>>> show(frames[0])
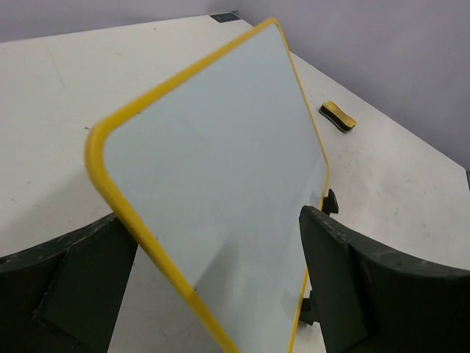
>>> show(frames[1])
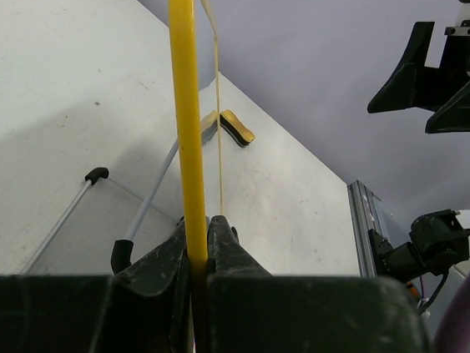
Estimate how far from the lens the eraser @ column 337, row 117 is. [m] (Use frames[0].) 0.550
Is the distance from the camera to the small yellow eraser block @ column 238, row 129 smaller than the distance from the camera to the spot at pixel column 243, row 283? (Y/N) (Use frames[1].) N
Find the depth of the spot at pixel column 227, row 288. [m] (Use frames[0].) 0.173
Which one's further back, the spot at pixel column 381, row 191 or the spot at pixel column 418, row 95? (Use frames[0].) spot at pixel column 418, row 95
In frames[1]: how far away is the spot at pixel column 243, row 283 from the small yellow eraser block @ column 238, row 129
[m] 0.544
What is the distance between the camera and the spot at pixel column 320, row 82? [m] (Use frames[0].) 0.677
